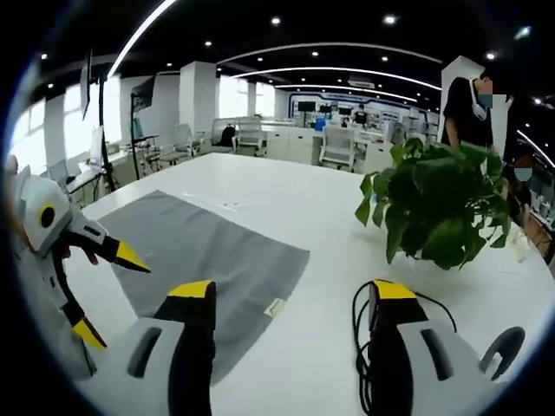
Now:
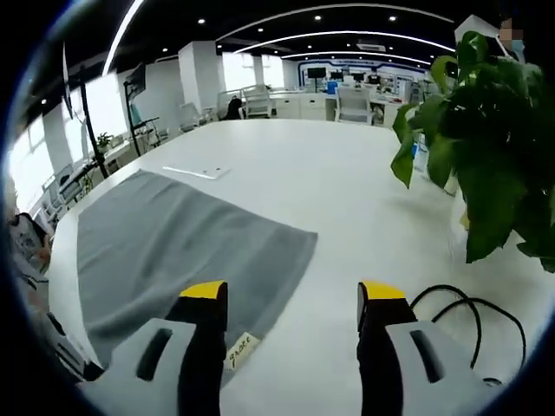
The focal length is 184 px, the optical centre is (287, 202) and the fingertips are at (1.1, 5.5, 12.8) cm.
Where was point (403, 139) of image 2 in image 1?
[365, 194]
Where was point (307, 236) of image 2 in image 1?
[302, 253]
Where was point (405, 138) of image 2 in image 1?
[366, 193]
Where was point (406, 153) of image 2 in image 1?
[366, 205]
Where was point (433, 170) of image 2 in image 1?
[375, 219]
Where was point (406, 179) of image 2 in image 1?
[364, 222]
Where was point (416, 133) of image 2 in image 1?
[373, 193]
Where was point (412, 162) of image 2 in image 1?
[369, 211]
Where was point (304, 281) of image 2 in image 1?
[298, 286]
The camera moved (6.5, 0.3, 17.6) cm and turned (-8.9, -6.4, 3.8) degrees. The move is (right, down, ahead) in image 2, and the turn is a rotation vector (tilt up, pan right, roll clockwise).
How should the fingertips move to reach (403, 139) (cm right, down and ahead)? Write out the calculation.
Match in image 1: (365, 194)
Lens distortion: too large to triangulate
Depth by eye ≈ 23.9 cm
Right of the camera ≈ 18.6 cm
Down from the camera ≈ -10.0 cm
Offset = (right, down, depth) - fingertips = (18.6, -10.0, 23.9) - (1.1, 5.5, 12.8) = (17.5, -15.5, 11.1) cm
Between the fingers? no
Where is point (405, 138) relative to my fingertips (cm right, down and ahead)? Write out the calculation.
Match in image 1: (366, 193)
Lens distortion: too large to triangulate
Depth by eye ≈ 23.2 cm
Right of the camera ≈ 18.5 cm
Down from the camera ≈ -10.0 cm
Offset = (right, down, depth) - fingertips = (18.5, -10.0, 23.2) - (1.1, 5.5, 12.8) = (17.4, -15.5, 10.4) cm
Between the fingers? no
